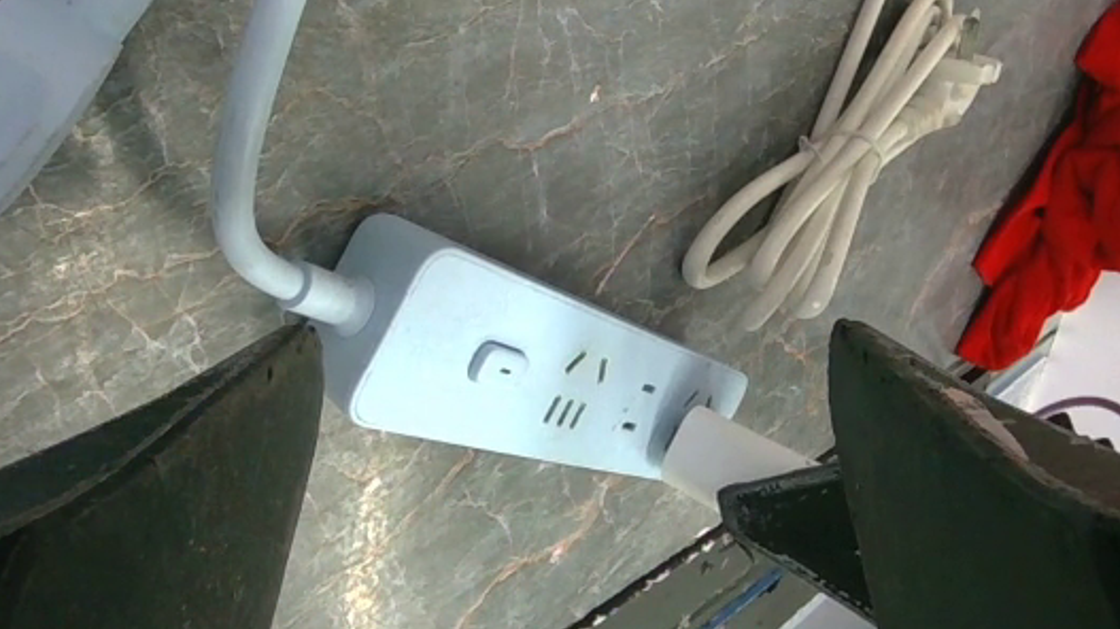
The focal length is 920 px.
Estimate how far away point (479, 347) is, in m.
0.21
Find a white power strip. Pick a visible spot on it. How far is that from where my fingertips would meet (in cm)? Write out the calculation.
Where the fingertips would meet: pixel (570, 335), depth: about 14.9 cm
White power strip: pixel (489, 364), depth: about 21.5 cm
Forward = object depth - fingertip depth = 21.5 - 14.9 = 6.6 cm
Right of the fingertips: about -2.0 cm
Down from the fingertips: about 1.5 cm
Total distance = sqrt(forward^2 + right^2 + down^2) = sqrt(6.6^2 + (-2.0)^2 + 1.5^2) = 7.1 cm
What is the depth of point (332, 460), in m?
0.23
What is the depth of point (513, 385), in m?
0.23
